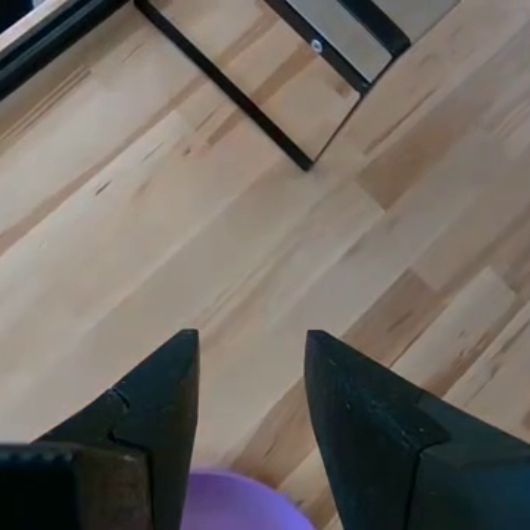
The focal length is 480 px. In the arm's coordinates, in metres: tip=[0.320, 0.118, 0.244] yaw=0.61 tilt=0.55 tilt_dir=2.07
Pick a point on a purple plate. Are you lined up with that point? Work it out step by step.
Purple plate: pixel (233, 502)
Where the gripper would land: (207, 362)
Error right in the picture: about 0.018 m
Error up in the picture: about -0.098 m
Picture right, in the arm's axes = (cos(yaw), sin(yaw)) = (cos(0.61), sin(0.61)) = (0.820, 0.573)
Picture up, in the arm's axes = (-sin(yaw), cos(yaw)) = (-0.573, 0.820)
Move = error right * picture right + error up * picture up = 0.018 * (0.820, 0.573) + (-0.098) * (-0.573, 0.820) = (0.071, -0.070) m
New position = tip + move = (0.320, 0.118) + (0.071, -0.070) = (0.391, 0.048) m
Length of the move = sqrt(0.071^2 + (-0.070)^2) = 0.100 m
Lined up (within 0.02 m)? 0.100 >= 0.02, so no
